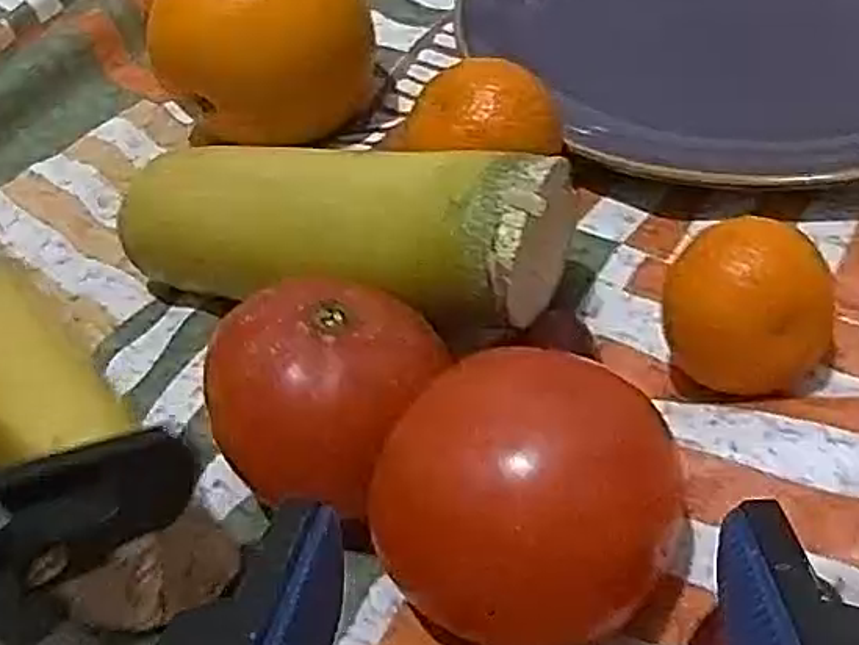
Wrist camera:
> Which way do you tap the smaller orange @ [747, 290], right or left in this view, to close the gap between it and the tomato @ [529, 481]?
left
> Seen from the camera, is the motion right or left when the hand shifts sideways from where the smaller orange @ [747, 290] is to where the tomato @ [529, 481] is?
left
